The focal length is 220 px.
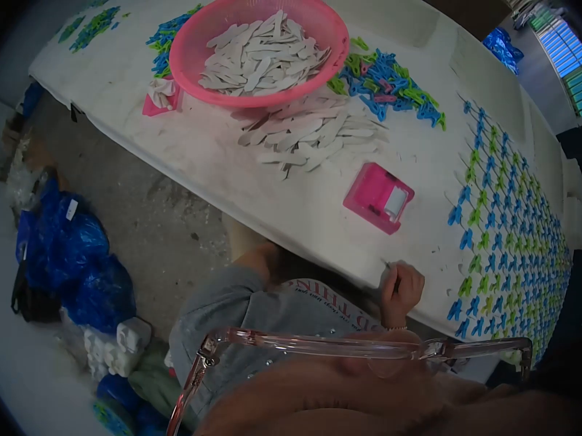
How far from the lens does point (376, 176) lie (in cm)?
38.4

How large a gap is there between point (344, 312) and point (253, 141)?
13.39 inches

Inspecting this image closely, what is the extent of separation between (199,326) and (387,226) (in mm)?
347

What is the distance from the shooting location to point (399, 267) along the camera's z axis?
1.234 ft

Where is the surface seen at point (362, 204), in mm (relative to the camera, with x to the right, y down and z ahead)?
(126, -24, 381)

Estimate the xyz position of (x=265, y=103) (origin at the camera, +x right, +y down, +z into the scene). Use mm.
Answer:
(-43, -187, 330)

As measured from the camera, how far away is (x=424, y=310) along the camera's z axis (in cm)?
41.2

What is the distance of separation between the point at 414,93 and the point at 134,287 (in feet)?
5.677

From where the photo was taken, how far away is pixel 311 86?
0.325m

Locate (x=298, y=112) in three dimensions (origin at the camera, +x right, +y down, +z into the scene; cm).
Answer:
(1.3, -21.0, 41.0)

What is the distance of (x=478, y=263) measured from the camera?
0.392 meters

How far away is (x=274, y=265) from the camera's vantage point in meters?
0.485

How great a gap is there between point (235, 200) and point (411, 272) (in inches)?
14.11

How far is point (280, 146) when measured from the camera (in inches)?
15.70

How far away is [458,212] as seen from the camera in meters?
0.404

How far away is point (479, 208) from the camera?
40.8 centimetres

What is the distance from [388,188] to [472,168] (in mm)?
285
